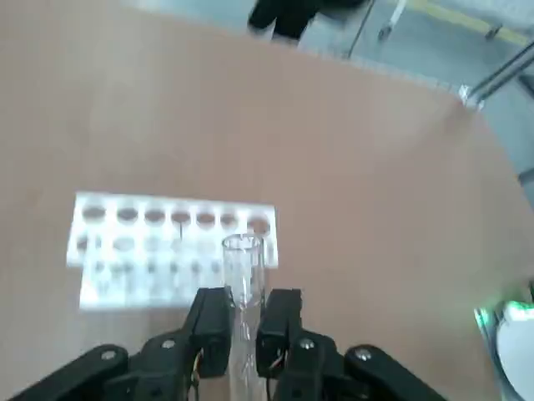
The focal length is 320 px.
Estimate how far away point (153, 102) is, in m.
0.531
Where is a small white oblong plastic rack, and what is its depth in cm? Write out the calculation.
Location: (147, 251)
Endpoints: (68, 250), (277, 250)
Size in pixels = 277 - 68 = 209 px
Physical size ≈ 21.9 cm
Distance from the camera = focal length * physical size / size in pixels = 320 * 21.9 / 209 = 33.5 cm
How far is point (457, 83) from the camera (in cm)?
238.6
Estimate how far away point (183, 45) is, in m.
0.606
